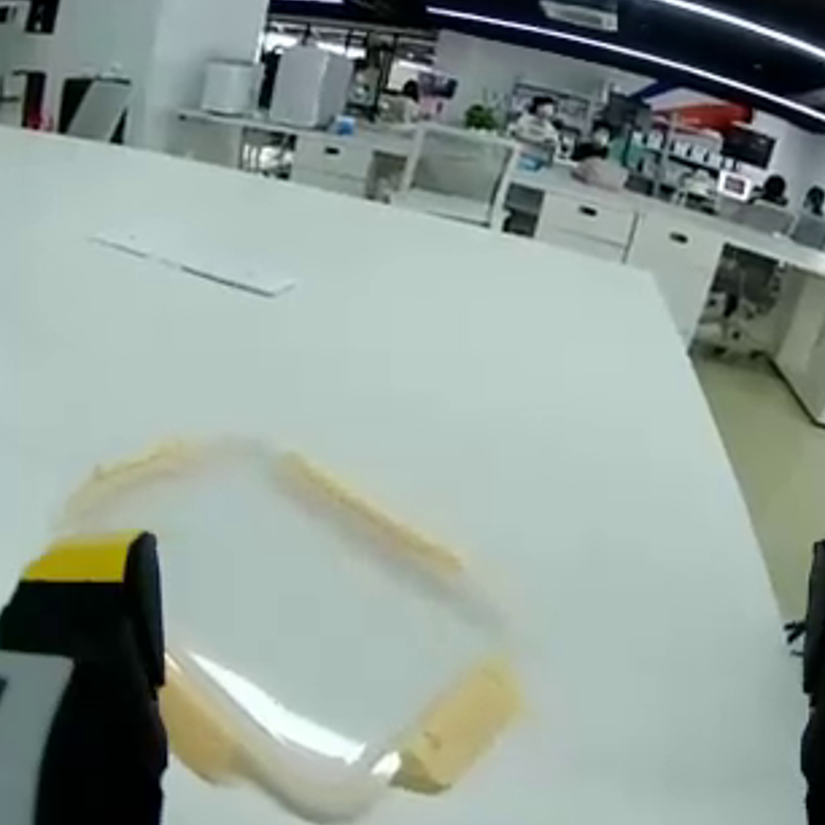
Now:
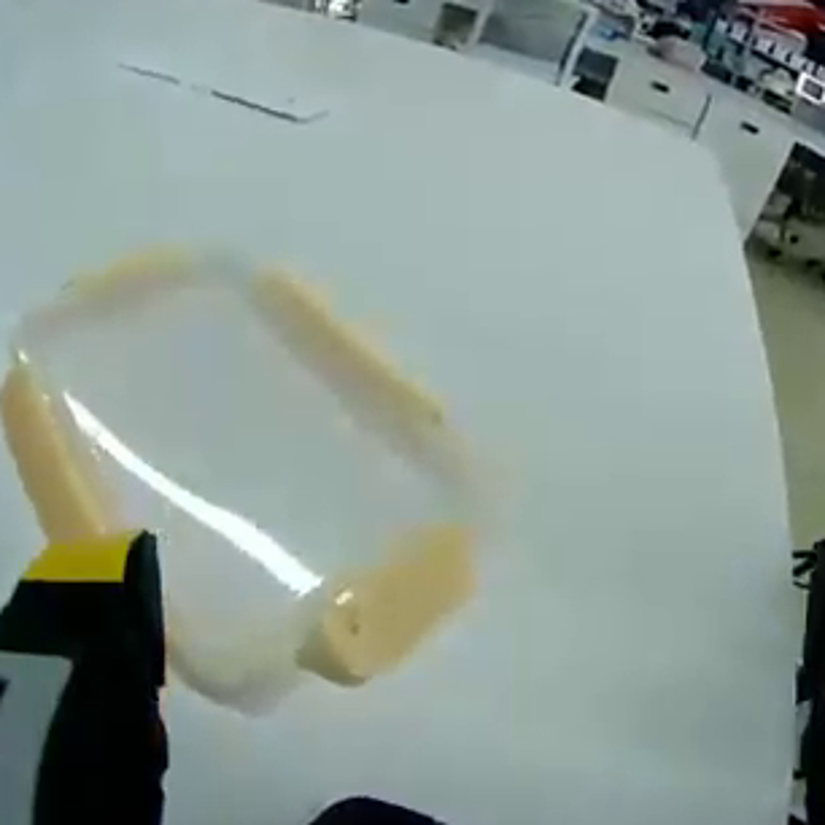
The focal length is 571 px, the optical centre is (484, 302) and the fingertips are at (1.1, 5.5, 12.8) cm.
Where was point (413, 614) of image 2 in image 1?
[475, 731]
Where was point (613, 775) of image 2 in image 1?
out of view
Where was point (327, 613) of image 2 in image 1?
[412, 739]
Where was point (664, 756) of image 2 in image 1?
[706, 809]
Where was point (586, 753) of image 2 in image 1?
[637, 824]
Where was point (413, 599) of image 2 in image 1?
[475, 718]
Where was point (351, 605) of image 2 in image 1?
[428, 730]
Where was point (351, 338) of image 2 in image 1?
[369, 507]
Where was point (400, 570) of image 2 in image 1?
[459, 697]
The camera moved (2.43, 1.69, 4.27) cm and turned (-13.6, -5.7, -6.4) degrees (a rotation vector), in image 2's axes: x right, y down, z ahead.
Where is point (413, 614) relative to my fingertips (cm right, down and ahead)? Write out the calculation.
In image 1: (475, 731)
Lens distortion: large, but it mostly cancels out here
With the camera's turn undone = (475, 731) rotated by (13.6, 5.7, 6.4) degrees = (495, 548)
Disparity in x = 495 - 413 = 82 px
Pixels from centre = 495 - 484 = 11 px
Depth = (focal length × move right - pixels from centre × move ahead) / disparity = (571 × 2.43 - 11 × 4.27) / 82 = (1387.53 - 46.97) / 82 = 1340.56 / 82 = 16.3 cm
Right of the camera ≈ -2.3 cm
Down from the camera ≈ 10.1 cm
From the fingertips = (right, down, depth) - fingertips = (-2.3, 10.1, 16.3) - (1.1, 5.5, 12.8) = (-3.4, 4.6, 3.5) cm
Between the fingers? no
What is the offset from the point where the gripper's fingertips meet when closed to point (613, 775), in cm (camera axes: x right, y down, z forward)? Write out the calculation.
In image 1: out of view, so can't triangulate
Estimated depth ≈ 13.7 cm
Right of the camera ≈ 4.3 cm
Down from the camera ≈ 15.7 cm
From the fingertips = (right, down, depth) - fingertips = (4.3, 15.7, 13.7) - (1.1, 5.5, 12.8) = (3.2, 10.2, 0.9) cm
Between the fingers? no
